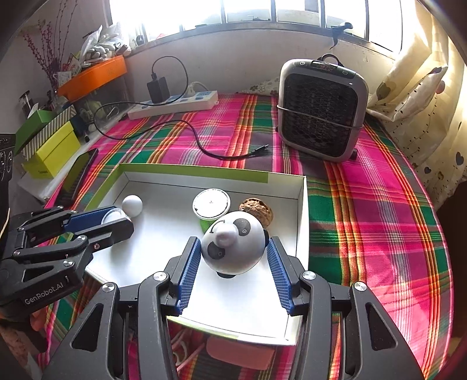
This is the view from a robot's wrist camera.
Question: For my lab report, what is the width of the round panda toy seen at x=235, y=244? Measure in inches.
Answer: approx. 1.8 inches

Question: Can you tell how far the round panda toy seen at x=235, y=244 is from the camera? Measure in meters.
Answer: approx. 0.106 meters

